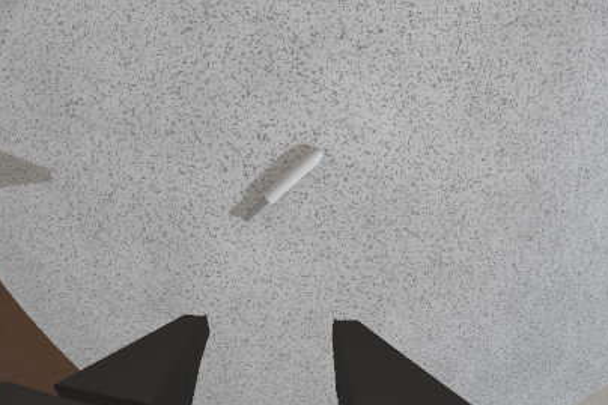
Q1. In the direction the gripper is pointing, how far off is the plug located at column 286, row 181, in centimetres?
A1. 8.6 cm

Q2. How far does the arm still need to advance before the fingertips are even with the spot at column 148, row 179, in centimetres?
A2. 9.2 cm

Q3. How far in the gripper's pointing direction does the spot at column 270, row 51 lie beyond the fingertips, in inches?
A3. 3.6 in

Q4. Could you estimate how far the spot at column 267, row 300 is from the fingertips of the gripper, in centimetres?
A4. 11.3 cm

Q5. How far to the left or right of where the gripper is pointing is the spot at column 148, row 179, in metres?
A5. left: 0.075 m

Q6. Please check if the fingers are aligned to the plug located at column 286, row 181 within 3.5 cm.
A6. yes

